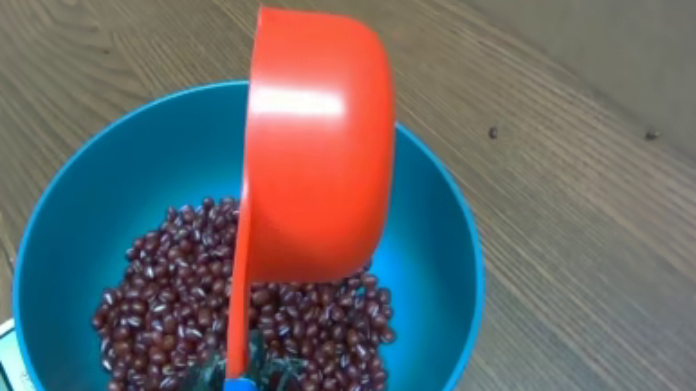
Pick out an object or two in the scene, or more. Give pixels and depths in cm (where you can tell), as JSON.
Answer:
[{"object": "orange scoop", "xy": [318, 155]}, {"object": "beans", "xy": [163, 309], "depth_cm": 23.8}]

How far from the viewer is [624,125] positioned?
0.41 meters

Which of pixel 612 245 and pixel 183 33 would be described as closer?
pixel 612 245

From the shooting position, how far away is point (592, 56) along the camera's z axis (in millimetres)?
413

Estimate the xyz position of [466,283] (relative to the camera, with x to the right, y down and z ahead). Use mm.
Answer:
(40, 31, 213)

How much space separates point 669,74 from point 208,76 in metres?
0.29

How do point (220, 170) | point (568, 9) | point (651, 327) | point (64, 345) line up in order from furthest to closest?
point (568, 9) > point (651, 327) > point (220, 170) > point (64, 345)

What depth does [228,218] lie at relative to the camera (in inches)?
10.88

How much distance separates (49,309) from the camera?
20.6 cm

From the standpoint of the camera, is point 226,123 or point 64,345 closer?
point 64,345

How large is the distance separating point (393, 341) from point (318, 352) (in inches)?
1.31

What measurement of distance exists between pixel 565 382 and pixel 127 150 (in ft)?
0.77

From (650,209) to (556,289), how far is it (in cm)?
8.4

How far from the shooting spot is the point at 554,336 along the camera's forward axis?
12.37 inches

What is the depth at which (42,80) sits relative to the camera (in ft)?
1.27

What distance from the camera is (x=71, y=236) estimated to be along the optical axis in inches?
8.95

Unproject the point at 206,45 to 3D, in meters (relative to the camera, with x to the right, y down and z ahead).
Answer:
(-0.105, -0.111, 0.420)

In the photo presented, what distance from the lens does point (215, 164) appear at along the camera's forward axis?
27.8 cm
